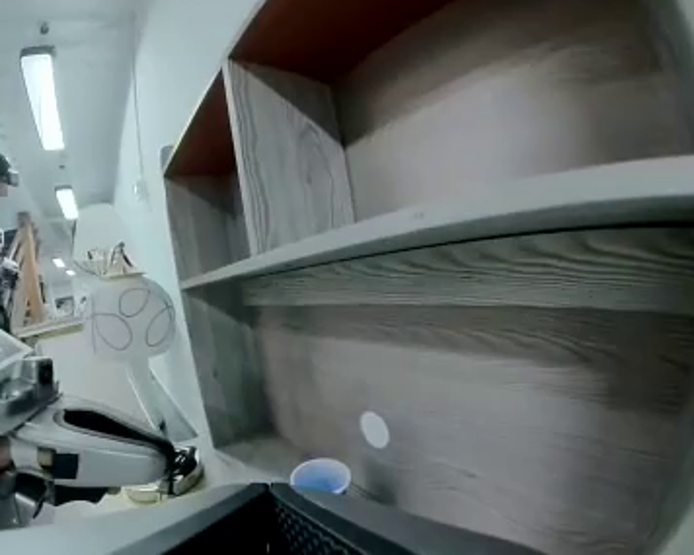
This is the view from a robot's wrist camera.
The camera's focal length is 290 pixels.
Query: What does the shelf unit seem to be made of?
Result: Wood or wood-look board
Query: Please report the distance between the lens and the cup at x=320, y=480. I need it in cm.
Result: 31.3 centimetres
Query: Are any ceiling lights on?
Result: Yes, they are on
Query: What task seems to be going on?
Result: Unclear, perhaps handling the cup by the shelf
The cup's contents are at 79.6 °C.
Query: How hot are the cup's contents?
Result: 79.6 °C
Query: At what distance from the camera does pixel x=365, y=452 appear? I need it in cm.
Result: 36.1 centimetres
